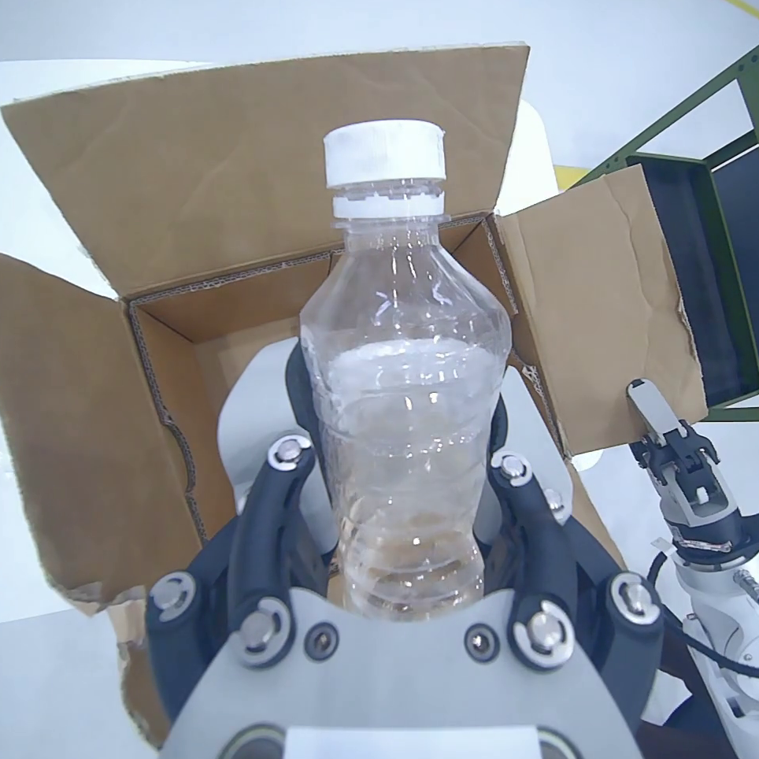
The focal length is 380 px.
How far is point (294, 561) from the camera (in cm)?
7.7
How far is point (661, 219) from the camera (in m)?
0.96
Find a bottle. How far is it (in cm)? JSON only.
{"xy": [405, 342], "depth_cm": 9.3}
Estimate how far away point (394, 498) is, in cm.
11.0
